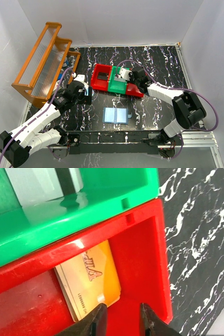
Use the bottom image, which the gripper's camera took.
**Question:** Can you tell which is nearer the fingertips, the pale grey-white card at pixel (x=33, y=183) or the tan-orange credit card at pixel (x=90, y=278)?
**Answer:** the tan-orange credit card

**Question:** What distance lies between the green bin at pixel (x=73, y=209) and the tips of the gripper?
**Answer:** 73 millimeters

